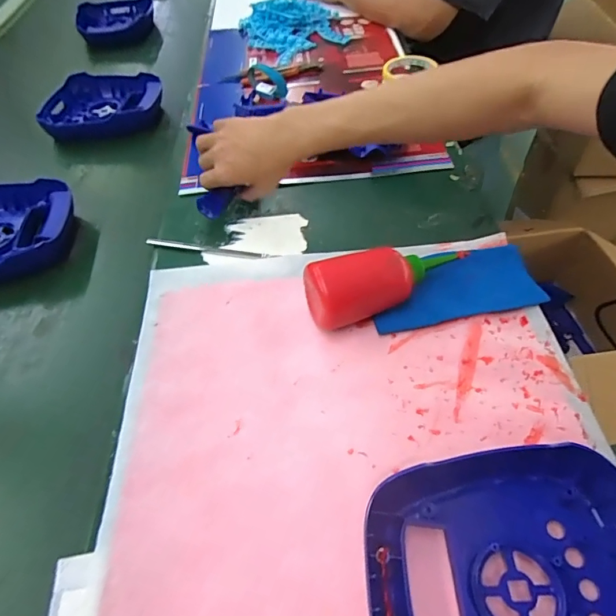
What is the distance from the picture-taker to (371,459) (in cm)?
33.6

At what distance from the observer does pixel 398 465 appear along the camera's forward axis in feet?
1.090

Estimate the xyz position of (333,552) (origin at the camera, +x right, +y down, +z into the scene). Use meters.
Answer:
(0.018, 0.173, 0.296)

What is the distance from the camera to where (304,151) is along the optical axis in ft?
1.432

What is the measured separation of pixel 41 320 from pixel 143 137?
381mm

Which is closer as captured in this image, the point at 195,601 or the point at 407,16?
the point at 195,601

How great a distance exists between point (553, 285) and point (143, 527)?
1.243m

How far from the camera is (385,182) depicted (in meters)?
0.562

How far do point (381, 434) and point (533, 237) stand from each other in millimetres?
983

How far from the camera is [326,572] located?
28.8 centimetres

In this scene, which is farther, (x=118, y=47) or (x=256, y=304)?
(x=118, y=47)

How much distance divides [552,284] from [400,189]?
2.890ft

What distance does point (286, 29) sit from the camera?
2.772 feet

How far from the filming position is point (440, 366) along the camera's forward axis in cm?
38.6

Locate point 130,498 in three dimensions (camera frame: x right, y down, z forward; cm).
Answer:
(-13.6, 14.6, 31.9)

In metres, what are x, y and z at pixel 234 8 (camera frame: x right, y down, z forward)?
(-0.207, -0.843, 1.175)

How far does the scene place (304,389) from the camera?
1.243 ft

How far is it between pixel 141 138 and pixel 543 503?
733 mm

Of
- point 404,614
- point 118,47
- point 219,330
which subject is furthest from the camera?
point 118,47

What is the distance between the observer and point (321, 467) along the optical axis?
335mm

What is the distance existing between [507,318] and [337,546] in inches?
10.31

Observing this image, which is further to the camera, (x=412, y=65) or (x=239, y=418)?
(x=412, y=65)

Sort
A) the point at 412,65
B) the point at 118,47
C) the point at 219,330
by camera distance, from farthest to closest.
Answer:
the point at 118,47 → the point at 412,65 → the point at 219,330
